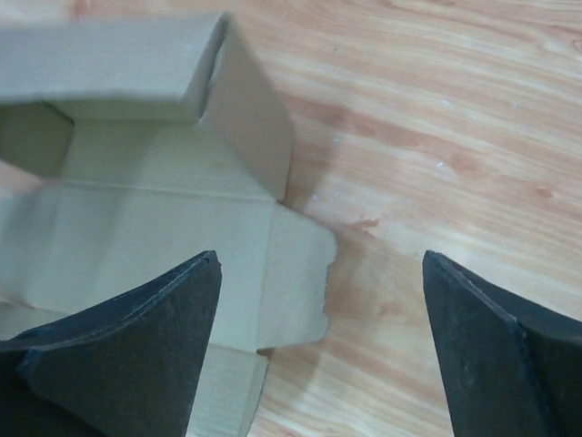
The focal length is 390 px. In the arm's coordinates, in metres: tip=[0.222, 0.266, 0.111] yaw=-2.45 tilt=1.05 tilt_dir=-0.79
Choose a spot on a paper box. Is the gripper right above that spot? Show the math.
Paper box: pixel (201, 155)
Going straight down, the gripper lands at: (341, 270)
Gap right in the image ≈ -0.098 m
Gap up in the image ≈ 0.082 m
Image right, in the arm's axes = (cos(yaw), sin(yaw)) = (cos(-2.45), sin(-2.45)) = (-0.770, -0.638)
Image up, in the arm's axes = (-sin(yaw), cos(yaw)) = (0.638, -0.770)
Move = gap right × image right + gap up × image up = -0.098 × (-0.770, -0.638) + 0.082 × (0.638, -0.770) = (0.128, -0.001) m
New position = tip + move = (0.222, 0.266) + (0.128, -0.001) = (0.350, 0.265) m
Length of the move = √(0.128² + (-0.001)²) = 0.128 m
Lined up (within 0.02 m)? 0.128 ≥ 0.02, so no
